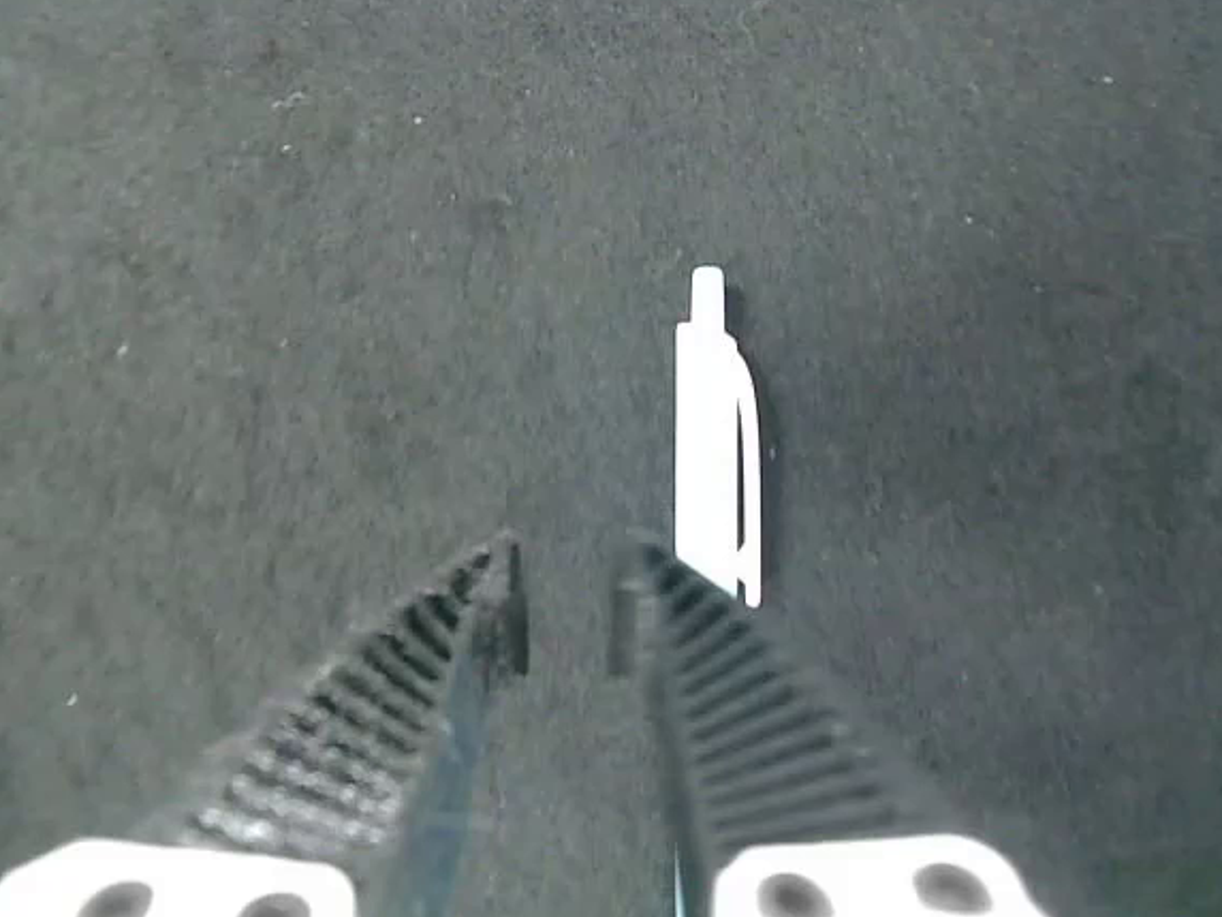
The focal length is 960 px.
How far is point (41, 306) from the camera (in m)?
0.193
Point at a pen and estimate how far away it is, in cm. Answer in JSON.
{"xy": [714, 439], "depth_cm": 17.7}
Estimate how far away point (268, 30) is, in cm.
19.1
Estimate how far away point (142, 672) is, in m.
0.188
